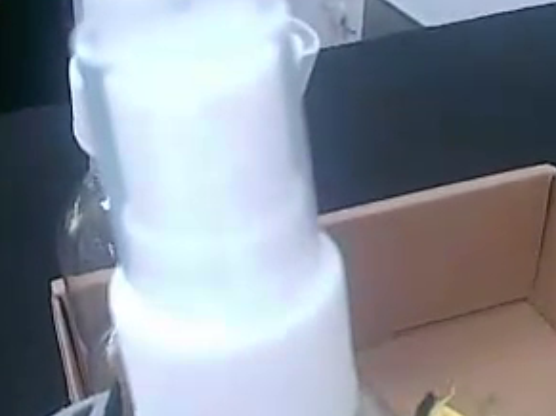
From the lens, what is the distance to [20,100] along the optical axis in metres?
1.590

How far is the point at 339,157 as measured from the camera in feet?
1.311

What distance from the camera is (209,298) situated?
8.7 centimetres

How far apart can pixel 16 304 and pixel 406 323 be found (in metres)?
0.140

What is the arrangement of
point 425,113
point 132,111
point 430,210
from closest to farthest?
point 132,111 < point 430,210 < point 425,113

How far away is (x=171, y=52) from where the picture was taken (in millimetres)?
81

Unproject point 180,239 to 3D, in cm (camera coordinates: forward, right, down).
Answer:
(8.5, -1.0, 0.3)

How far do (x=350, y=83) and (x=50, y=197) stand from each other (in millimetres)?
176

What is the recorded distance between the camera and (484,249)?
0.929ft

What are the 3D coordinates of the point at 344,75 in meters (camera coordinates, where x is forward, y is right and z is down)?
(0.473, 0.036, -0.071)

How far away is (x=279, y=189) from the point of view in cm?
8.6

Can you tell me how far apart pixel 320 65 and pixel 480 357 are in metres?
0.241

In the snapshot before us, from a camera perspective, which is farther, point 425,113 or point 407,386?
point 425,113

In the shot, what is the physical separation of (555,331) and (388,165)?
0.404ft

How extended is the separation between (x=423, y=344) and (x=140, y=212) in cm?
21.6

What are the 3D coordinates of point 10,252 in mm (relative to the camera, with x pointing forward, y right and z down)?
(339, -106, 18)

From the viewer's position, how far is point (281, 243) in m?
0.088

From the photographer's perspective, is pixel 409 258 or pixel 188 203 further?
pixel 409 258

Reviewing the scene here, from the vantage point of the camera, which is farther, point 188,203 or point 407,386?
point 407,386

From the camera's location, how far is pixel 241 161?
0.270 ft

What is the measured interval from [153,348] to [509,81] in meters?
0.401

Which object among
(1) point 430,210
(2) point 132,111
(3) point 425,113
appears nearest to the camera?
(2) point 132,111

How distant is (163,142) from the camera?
8.1 cm
